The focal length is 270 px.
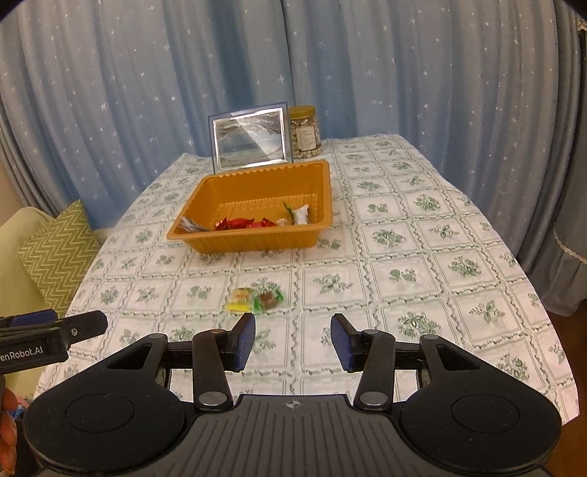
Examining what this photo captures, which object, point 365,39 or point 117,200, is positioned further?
point 117,200

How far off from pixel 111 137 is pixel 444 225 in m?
1.118

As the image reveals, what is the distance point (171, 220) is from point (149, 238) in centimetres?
6.6

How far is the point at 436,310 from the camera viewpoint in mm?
306

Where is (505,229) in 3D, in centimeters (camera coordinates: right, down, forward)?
(108.5, -12.8, 109.0)

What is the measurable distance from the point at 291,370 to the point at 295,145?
0.599m

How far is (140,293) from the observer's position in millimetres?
415

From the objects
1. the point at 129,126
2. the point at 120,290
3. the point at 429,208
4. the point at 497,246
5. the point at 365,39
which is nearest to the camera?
the point at 497,246

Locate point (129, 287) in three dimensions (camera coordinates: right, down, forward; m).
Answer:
(-0.294, 0.061, 0.430)

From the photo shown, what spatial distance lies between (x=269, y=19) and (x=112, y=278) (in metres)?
0.793

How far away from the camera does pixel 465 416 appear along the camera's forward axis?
0.044m

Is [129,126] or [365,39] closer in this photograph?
[365,39]

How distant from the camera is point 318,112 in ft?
2.711

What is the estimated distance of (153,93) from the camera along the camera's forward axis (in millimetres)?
743

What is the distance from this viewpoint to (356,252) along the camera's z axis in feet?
1.358

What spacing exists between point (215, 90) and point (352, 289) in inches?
31.18

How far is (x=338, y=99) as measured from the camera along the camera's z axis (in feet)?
2.660

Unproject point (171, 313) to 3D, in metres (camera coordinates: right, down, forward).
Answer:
(-0.181, 0.088, 0.374)

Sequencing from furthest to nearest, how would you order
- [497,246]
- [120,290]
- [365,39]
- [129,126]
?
[129,126] > [365,39] > [120,290] > [497,246]

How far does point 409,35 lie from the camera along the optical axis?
2.068ft

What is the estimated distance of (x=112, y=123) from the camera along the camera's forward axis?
78.5 cm

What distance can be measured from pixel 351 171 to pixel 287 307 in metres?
0.398

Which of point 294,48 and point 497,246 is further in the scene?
point 294,48
